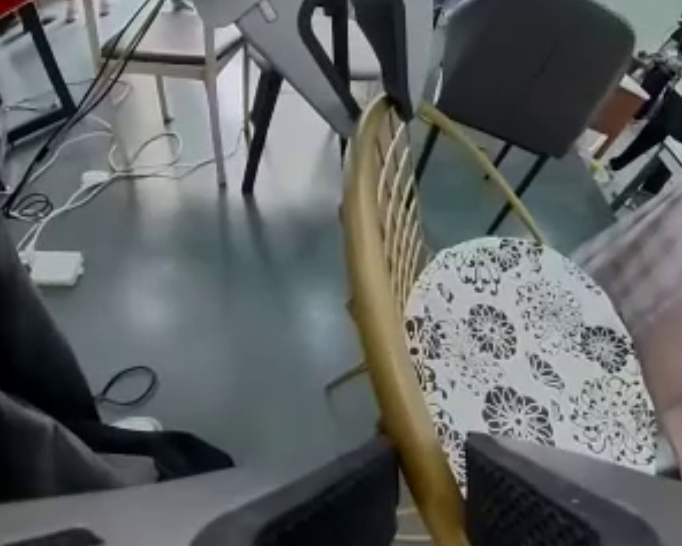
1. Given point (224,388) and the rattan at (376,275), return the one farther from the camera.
Point (224,388)
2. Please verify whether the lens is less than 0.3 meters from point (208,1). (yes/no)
Yes
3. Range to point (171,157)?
116.8 centimeters
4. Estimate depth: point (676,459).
39.6 centimeters
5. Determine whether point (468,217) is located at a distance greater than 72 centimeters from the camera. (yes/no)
Yes
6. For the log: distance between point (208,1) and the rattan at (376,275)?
14.9 centimeters
